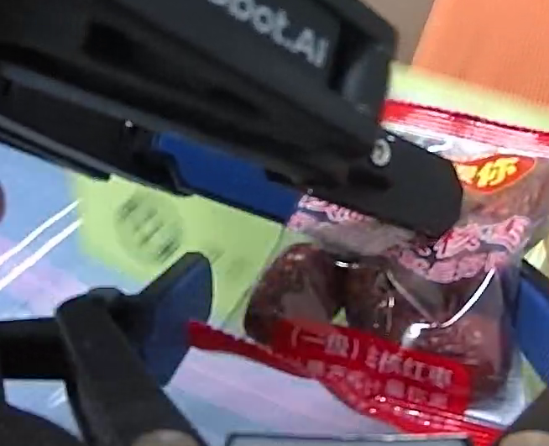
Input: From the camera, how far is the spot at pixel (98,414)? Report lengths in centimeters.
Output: The camera is 6.9cm from the spot at pixel (98,414).
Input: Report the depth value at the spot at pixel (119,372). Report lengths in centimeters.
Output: Depth: 7.7cm.
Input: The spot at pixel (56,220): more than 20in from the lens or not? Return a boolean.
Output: false
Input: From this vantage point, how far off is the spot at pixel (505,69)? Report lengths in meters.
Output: The camera is 0.687m from the spot at pixel (505,69).
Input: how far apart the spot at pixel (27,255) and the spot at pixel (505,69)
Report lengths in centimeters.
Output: Close to 57.6cm.
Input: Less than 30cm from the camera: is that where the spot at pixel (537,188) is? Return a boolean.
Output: true
